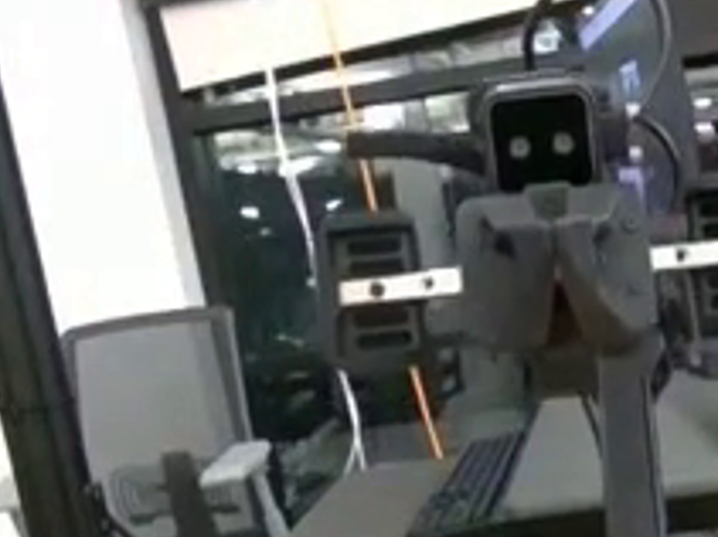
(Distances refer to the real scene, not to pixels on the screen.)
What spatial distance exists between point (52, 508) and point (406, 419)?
9.236 feet

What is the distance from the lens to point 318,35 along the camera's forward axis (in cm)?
376.2

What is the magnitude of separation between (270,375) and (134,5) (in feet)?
4.183

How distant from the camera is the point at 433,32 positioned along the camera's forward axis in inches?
144.81

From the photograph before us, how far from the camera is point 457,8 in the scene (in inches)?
143.71

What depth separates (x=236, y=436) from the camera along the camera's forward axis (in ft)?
9.648

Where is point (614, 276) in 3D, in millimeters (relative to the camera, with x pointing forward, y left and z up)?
(408, -96, -2)

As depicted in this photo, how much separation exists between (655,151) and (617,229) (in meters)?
0.079

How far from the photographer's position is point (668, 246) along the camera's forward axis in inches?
16.52

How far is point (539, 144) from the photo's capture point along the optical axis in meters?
0.461

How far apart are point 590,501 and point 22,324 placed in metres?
0.547

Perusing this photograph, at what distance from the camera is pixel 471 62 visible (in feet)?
12.027

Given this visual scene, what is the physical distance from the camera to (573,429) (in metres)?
1.333

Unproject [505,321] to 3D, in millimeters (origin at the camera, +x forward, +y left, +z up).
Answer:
(427, -57, -20)

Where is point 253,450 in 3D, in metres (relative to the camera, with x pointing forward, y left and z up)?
(2.777, 0.244, -0.445)

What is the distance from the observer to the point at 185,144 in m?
3.925
